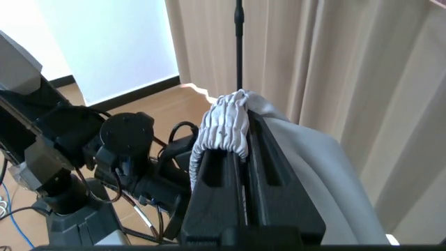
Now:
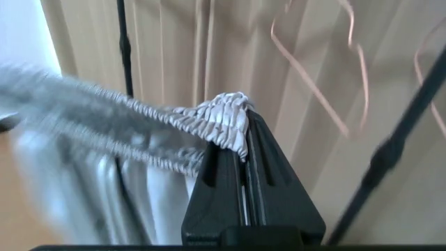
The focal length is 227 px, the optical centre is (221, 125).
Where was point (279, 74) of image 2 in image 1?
[409, 29]
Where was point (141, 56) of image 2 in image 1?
[247, 24]
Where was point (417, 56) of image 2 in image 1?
out of view
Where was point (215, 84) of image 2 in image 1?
[323, 47]
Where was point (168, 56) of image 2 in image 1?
[274, 21]
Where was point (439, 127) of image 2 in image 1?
out of view
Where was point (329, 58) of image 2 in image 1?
out of view
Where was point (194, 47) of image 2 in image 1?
[303, 8]
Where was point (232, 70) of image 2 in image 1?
[345, 30]
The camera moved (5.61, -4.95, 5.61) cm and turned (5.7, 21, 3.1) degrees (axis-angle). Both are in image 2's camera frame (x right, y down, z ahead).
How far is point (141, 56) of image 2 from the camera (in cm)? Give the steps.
Same point in image 1: (247, 24)
Lens distortion: small
Corrected for the turn = (247, 24) rotated by (-5.7, -21, -3.1) degrees = (158, 49)
Shift in x = 158 − 141 = 17 px
Pixels from centre = 158 − 221 = -63 px
Depth = (focal length × move right − pixels from centre × move ahead) ÷ shift = (227 × 5.61 − (-63) × 5.61) ÷ 17 = (1273.47 − (-353.43)) ÷ 17 = 1626.9 ÷ 17 = 95.7 cm
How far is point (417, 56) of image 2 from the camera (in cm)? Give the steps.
Same point in image 1: out of view, so can't triangulate
Depth by eye ≈ 48.5 cm
